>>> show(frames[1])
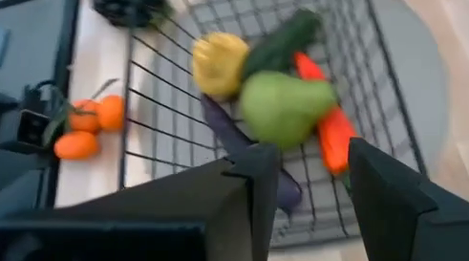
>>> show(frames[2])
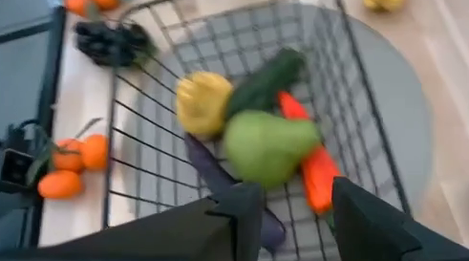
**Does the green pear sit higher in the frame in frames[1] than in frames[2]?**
yes

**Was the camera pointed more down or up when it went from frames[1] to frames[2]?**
up

